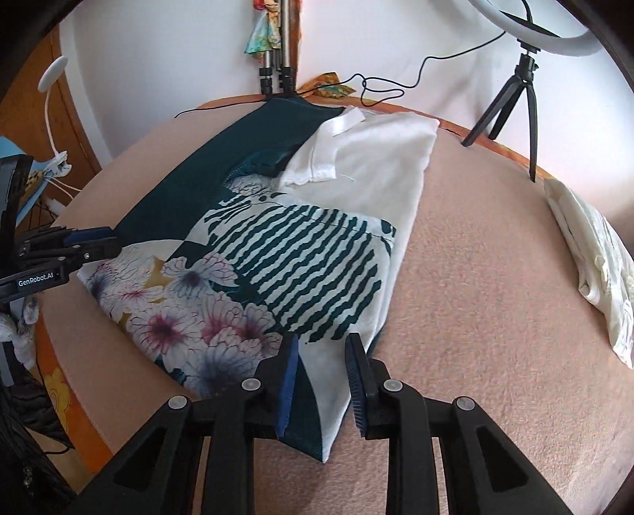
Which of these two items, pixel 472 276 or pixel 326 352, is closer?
pixel 326 352

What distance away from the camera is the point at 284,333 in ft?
0.366

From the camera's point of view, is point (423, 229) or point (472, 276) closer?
point (472, 276)

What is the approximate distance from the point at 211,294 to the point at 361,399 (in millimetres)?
100

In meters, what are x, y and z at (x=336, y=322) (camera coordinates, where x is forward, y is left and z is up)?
(0.122, -0.009, -0.024)

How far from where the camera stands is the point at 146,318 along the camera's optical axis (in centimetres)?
12.1

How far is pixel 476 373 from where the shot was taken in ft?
0.338

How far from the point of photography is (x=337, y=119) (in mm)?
246

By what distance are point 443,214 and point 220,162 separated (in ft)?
0.728

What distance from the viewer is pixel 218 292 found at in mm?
132

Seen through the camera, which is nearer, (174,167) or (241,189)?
(241,189)

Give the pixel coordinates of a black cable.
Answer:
(380, 87)

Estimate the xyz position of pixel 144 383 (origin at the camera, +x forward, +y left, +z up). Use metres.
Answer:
(0.098, 0.095, -0.060)

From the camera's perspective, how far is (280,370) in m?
0.084

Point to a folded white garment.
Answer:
(591,254)

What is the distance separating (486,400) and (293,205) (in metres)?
0.177

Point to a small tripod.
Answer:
[526, 69]

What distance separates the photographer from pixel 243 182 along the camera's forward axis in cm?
19.5

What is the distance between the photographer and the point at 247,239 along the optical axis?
0.505 ft

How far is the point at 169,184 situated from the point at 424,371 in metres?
0.270
